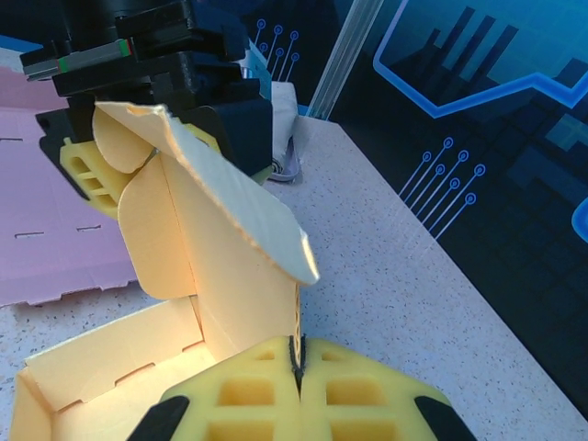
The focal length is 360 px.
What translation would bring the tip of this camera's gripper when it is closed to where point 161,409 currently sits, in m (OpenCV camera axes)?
(-0.023, -0.004, -0.034)

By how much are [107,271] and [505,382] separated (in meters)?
0.42

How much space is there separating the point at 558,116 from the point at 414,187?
0.23 metres

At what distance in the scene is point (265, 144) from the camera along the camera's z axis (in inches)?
7.18

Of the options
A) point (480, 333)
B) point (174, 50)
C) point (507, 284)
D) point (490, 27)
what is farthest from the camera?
point (490, 27)

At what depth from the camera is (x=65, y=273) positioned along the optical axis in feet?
0.93

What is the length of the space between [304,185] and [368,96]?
0.30m

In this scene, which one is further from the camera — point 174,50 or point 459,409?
point 459,409

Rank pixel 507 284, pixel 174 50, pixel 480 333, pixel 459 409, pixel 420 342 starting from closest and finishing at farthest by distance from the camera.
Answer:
pixel 174 50
pixel 459 409
pixel 420 342
pixel 480 333
pixel 507 284

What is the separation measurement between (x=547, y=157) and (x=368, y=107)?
36.0 centimetres

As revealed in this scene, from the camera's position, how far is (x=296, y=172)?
0.54 meters

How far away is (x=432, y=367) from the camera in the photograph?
1.204 ft

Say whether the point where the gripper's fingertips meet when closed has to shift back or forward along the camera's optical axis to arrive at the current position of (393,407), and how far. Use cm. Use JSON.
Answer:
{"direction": "back", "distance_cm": 3.4}

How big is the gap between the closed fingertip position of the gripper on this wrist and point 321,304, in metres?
0.29

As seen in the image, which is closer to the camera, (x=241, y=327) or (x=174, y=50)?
(x=174, y=50)

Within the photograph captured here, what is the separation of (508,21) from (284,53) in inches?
16.11

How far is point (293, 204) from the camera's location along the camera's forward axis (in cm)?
49.4

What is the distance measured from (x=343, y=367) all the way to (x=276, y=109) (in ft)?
1.86

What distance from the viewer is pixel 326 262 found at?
0.43 metres

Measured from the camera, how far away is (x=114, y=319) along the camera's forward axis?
0.28m

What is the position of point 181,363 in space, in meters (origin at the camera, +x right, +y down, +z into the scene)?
(-0.079, 0.097, 0.248)

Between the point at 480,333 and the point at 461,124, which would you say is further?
the point at 461,124

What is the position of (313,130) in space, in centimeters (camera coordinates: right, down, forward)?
(3.7, -18.8, 72.5)

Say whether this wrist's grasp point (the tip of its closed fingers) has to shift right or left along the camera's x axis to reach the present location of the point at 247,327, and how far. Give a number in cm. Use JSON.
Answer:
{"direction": "left", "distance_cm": 2.2}

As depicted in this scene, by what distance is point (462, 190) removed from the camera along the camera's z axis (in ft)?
1.78

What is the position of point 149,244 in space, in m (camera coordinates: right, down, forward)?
(-0.078, 0.011, 0.193)

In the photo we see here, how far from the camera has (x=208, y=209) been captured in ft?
0.48
